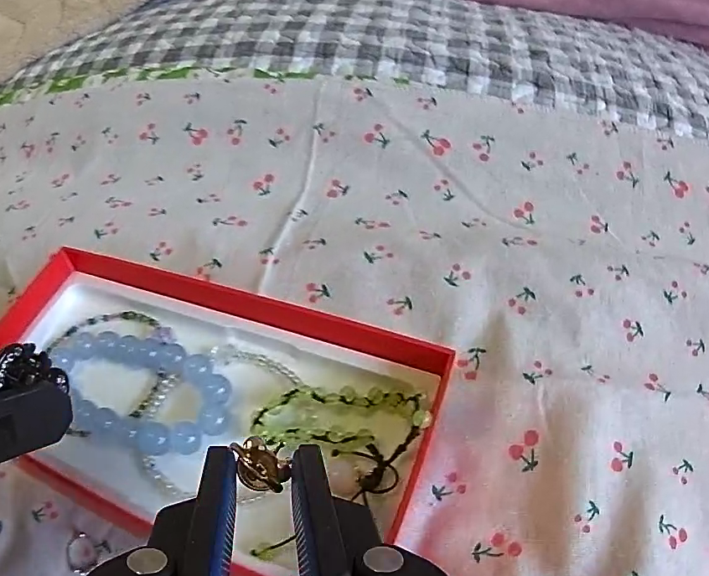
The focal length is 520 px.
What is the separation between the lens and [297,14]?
1.268 feet

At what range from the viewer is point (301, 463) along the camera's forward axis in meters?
0.108

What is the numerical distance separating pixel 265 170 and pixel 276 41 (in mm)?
120

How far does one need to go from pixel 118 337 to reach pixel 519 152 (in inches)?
9.61

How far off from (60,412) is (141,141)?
0.254 meters

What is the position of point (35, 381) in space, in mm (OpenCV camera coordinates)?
(-95, 27, 131)

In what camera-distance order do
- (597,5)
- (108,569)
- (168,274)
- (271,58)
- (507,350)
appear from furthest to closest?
(597,5) → (271,58) → (507,350) → (168,274) → (108,569)

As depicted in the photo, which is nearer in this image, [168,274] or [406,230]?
[168,274]

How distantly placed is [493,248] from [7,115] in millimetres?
404

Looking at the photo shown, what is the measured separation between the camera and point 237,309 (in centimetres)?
19.4

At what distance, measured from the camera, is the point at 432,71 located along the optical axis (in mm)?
331

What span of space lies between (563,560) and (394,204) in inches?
8.10

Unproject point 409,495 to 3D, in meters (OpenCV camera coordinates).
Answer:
(0.017, 0.058, 0.137)

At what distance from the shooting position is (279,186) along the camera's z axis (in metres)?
0.307

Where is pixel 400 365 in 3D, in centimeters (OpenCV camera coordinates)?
(1.6, 2.7, 18.1)

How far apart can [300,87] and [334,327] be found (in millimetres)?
200

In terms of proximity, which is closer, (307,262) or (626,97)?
(307,262)

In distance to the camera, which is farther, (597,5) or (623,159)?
(597,5)

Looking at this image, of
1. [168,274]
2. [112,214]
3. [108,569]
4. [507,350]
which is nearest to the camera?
[108,569]

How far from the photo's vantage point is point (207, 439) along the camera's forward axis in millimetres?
168

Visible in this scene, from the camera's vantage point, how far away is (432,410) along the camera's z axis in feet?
0.522

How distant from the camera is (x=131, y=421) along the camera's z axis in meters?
0.166

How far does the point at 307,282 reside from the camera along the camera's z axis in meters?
0.250
